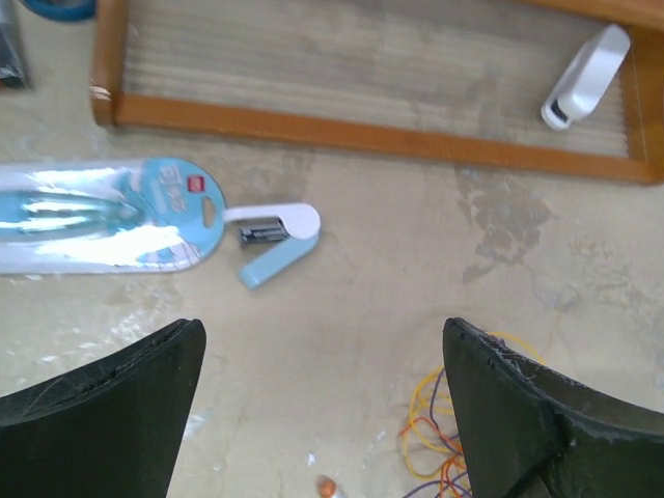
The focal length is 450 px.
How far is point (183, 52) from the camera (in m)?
0.330
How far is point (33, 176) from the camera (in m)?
0.284
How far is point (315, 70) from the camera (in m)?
0.360
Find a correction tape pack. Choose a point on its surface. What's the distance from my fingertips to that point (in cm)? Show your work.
Where the fingertips would meet: at (321, 328), depth ≈ 14.8 cm
Correction tape pack: at (104, 217), depth ≈ 28.9 cm
Forward = object depth - fingertip depth = 28.9 - 14.8 = 14.1 cm
Right of the fingertips ≈ -14.9 cm
Down from the fingertips ≈ -4.8 cm
Total distance = sqrt(forward^2 + right^2 + down^2) = sqrt(14.1^2 + (-14.9)^2 + (-4.8)^2) = 21.1 cm
